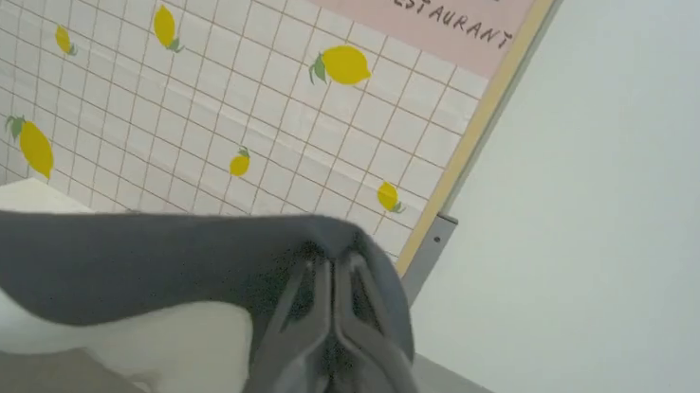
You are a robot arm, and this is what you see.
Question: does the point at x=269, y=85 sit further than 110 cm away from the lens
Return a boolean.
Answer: False

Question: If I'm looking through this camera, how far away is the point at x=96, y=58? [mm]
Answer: Roughly 741 mm from the viewpoint.

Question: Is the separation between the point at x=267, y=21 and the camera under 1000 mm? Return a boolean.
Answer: True

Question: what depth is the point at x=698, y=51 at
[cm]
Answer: That's 70.5 cm.

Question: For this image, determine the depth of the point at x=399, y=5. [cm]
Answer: I'd say 61.9 cm.

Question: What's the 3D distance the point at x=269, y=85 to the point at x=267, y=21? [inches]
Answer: Looks like 3.5 in.

